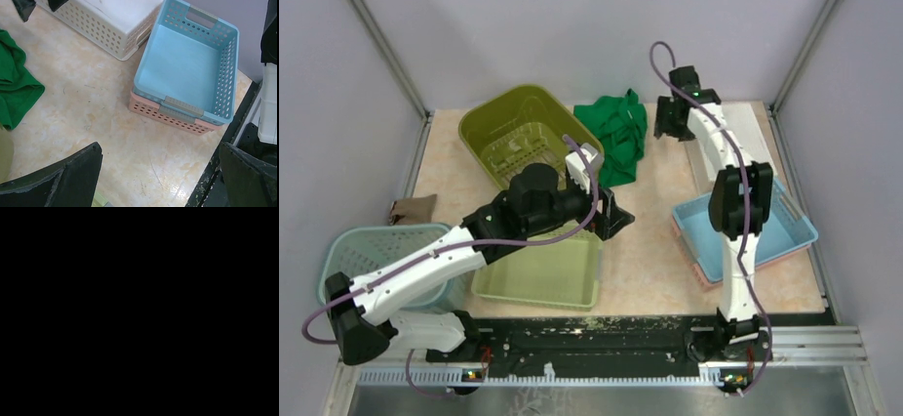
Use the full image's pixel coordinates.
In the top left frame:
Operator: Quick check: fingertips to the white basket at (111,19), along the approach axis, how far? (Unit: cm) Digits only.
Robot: 38.2
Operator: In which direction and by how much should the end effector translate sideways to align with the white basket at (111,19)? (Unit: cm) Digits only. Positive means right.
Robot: -11.3
